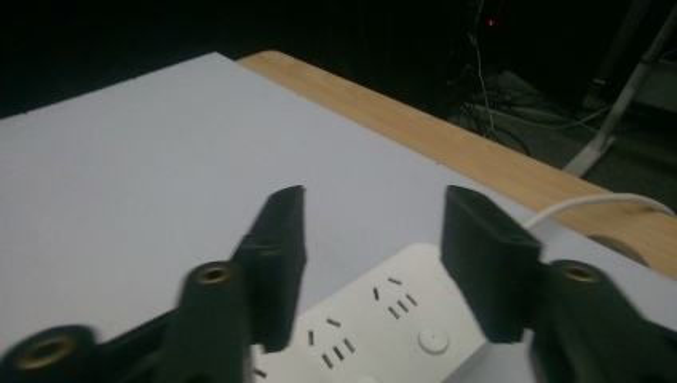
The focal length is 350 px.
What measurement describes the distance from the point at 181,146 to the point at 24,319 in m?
0.19

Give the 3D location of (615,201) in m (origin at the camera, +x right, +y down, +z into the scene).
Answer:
(0.227, 0.009, 0.281)

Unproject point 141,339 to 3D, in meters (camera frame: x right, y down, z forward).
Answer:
(-0.034, 0.026, 0.060)

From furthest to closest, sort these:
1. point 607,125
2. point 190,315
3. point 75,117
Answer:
1. point 607,125
2. point 75,117
3. point 190,315

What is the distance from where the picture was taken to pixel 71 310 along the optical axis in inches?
8.62

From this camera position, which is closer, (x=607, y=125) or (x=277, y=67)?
(x=277, y=67)

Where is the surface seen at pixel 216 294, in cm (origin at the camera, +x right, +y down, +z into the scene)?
(-2.2, 1.8, 6.2)

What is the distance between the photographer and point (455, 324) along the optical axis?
177 millimetres

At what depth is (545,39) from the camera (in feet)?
5.03

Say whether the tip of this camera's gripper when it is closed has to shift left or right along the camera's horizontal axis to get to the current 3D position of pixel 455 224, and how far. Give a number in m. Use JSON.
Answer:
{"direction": "right", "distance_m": 0.021}

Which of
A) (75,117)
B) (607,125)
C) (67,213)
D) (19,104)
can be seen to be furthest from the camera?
(607,125)

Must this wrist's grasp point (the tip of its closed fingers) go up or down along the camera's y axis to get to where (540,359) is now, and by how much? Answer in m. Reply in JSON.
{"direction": "down", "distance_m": 0.025}

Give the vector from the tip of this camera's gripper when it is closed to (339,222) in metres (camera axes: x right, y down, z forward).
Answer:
(-0.008, 0.018, 0.162)

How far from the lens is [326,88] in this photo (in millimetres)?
484

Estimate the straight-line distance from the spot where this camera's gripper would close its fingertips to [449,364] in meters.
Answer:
0.10

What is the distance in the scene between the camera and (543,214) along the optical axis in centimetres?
24.5

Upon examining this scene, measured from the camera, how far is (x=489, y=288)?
74mm

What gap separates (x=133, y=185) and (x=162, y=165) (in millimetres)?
33

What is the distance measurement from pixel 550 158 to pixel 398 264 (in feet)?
5.20

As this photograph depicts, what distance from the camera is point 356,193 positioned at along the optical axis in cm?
29.8

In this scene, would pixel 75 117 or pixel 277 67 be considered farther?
pixel 277 67

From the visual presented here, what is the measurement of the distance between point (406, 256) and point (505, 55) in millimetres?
1945

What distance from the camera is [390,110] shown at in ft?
1.43

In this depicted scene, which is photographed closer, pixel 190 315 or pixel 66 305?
pixel 190 315

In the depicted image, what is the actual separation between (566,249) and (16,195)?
450mm

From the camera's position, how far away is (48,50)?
1.473ft

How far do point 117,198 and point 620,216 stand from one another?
1.427 feet
